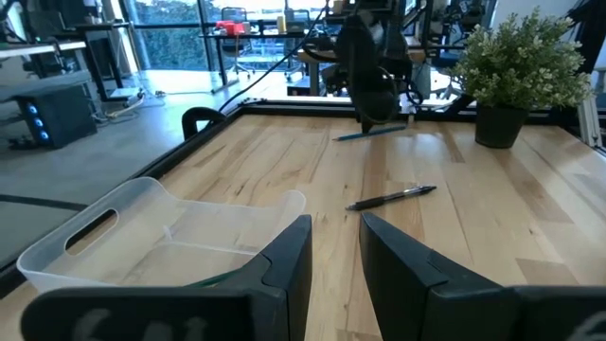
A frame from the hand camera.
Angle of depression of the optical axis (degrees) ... 28
